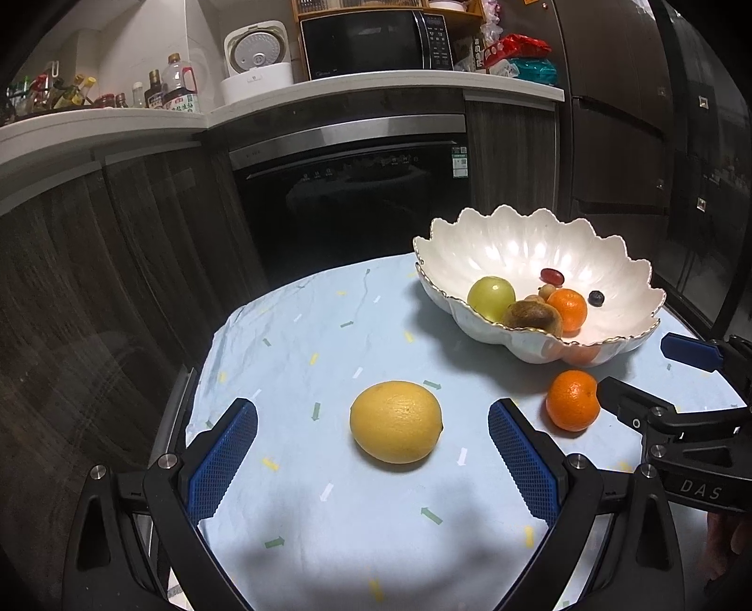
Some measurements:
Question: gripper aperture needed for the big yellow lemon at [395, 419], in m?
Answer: I'd put it at 0.057 metres.

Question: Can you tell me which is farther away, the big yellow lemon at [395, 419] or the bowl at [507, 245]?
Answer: It would be the bowl.

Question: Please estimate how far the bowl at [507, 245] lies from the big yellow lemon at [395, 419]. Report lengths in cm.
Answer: About 31.6 centimetres, straight-line.

